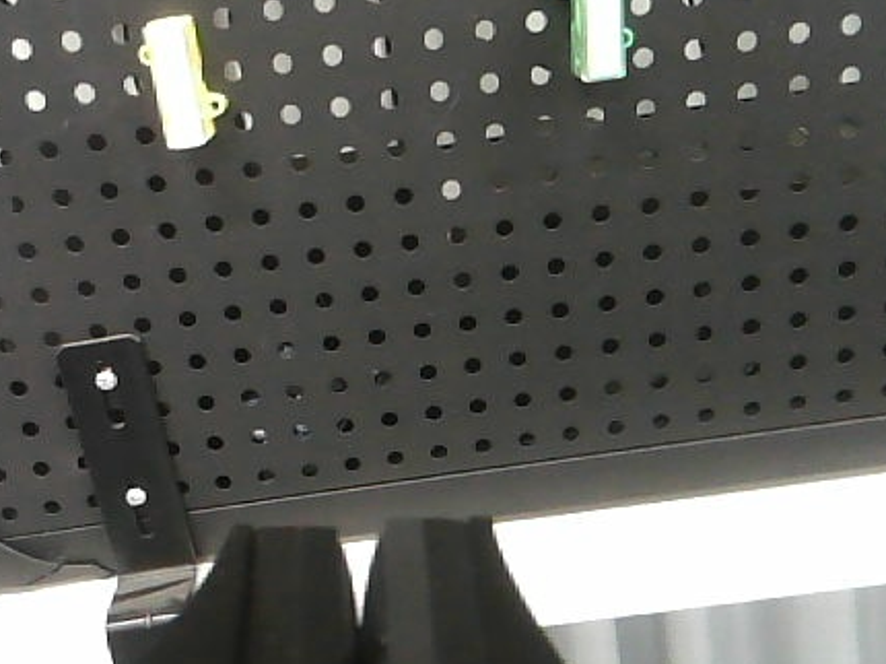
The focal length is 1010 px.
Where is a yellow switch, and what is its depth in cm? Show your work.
Pixel: (184, 81)
Edge pixels: (164, 18), (203, 145)
Apparent size = √((203 - 164)² + (145 - 18)²) = 133 px
Real size ≈ 3.8 cm
Depth = focal length · real size / apparent size = 1010 · 3.8 / 133 = 28.9 cm
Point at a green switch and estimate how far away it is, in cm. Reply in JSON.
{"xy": [598, 11], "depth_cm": 29.9}
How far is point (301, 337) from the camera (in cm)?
35.3
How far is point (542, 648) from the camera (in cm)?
8.7
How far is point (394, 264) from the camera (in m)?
0.34
